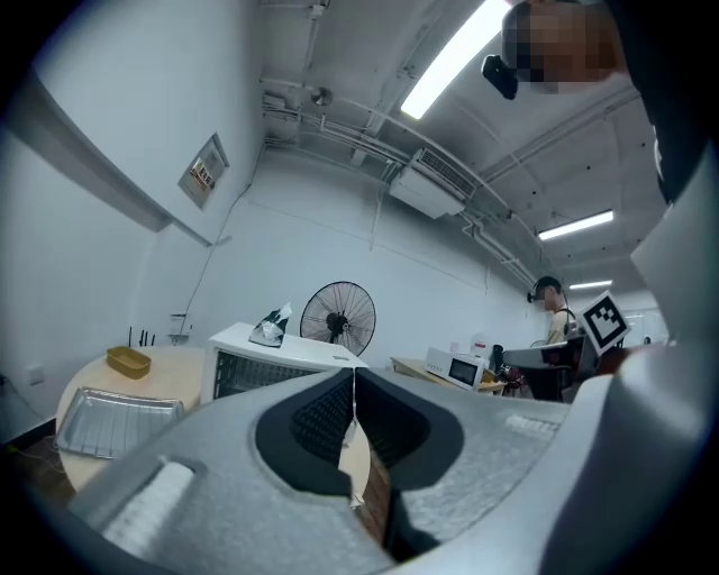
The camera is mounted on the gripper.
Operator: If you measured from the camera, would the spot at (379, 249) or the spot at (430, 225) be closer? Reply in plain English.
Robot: In the depth comparison of the spot at (379, 249) and the spot at (430, 225), the closer one is the spot at (379, 249).
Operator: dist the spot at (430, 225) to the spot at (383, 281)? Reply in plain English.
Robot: A string stretched from the spot at (430, 225) to the spot at (383, 281) would measure 1.35 m.
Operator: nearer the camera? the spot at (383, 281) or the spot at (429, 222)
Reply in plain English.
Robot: In the comparison between the spot at (383, 281) and the spot at (429, 222), the closer to the camera is the spot at (383, 281).
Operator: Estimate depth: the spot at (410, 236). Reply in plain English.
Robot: As far as I can tell, the spot at (410, 236) is 2.45 m from the camera.
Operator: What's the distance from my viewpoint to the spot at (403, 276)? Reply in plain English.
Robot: Relative to the camera, the spot at (403, 276) sits at a depth of 2.33 m.
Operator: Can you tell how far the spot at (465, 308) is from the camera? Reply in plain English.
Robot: The depth of the spot at (465, 308) is 2.66 m.
